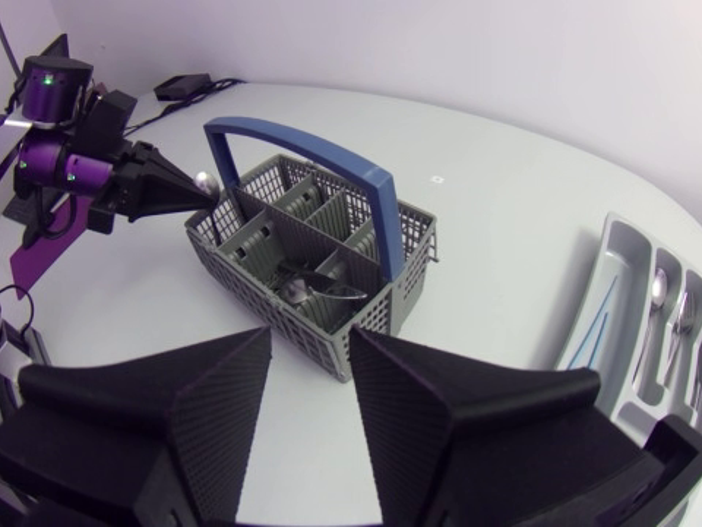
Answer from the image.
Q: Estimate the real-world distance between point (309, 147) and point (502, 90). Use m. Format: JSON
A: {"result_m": 0.581}
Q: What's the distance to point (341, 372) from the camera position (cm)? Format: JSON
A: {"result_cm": 30.1}
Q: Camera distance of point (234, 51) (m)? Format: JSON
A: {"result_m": 0.863}
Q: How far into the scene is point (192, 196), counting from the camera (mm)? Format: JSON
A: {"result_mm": 280}
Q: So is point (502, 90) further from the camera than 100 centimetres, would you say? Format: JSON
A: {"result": false}
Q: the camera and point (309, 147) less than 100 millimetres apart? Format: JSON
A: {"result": false}
